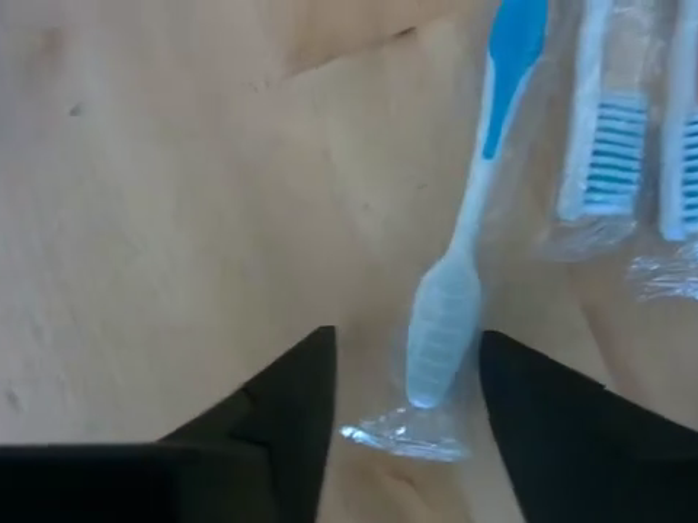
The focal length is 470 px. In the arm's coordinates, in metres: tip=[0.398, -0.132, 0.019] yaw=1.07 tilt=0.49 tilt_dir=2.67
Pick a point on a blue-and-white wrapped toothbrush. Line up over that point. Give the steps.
Blue-and-white wrapped toothbrush: pixel (450, 314)
Spot straight below the gripper: (407, 347)
Offset right in the image ≈ 0.011 m
Offset up in the image ≈ 0.008 m
Image right, in the arm's axes = (cos(yaw), sin(yaw)) = (cos(1.07), sin(1.07)) = (0.480, 0.877)
Image up, in the arm's axes = (-sin(yaw), cos(yaw)) = (-0.877, 0.480)
Move = offset right × image right + offset up × image up = 0.011 × (0.480, 0.877) + 0.008 × (-0.877, 0.480) = (-0.002, 0.013) m
New position = tip + move = (0.398, -0.132) + (-0.002, 0.013) = (0.396, -0.119) m
Distance to move = √((-0.002)² + 0.013²) = 0.013 m
Already lined up (within 0.02 m)? 0.013 < 0.02, so yes
